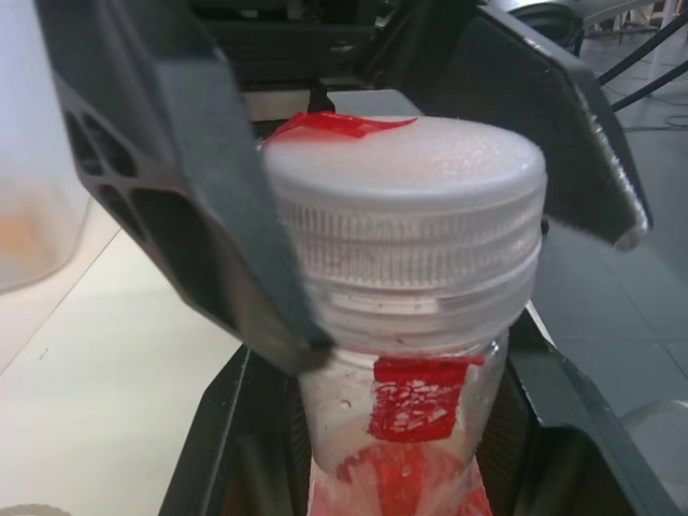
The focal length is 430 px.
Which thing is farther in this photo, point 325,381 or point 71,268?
point 71,268

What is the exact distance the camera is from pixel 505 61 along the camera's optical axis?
6.9 cm

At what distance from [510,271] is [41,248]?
0.45 meters

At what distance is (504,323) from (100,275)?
0.43m

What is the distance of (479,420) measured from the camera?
6.1 cm

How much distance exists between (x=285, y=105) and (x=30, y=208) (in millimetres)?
384

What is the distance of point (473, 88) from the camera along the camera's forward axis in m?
0.07

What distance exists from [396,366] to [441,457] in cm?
1.7

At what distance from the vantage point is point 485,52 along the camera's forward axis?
0.07m

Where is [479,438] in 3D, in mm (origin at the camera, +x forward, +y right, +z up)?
(64, 20, -28)

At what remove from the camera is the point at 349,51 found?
92mm

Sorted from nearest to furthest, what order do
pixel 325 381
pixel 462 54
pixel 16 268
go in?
pixel 325 381 → pixel 462 54 → pixel 16 268

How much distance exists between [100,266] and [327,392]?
0.43 metres

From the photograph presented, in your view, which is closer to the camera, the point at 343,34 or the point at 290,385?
the point at 290,385

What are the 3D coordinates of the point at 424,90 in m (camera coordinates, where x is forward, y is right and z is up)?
(0.085, 0.016, 0.033)

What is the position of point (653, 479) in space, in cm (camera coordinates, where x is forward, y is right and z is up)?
(5.1, 3.7, -2.8)

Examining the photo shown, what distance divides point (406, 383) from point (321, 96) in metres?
0.07

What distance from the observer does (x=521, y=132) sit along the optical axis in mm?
67

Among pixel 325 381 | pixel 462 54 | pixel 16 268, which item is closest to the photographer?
pixel 325 381

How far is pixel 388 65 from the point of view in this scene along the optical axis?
91mm

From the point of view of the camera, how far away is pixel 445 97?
8.1 cm

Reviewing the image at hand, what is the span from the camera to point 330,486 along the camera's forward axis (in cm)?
6.8

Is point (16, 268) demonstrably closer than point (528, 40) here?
No
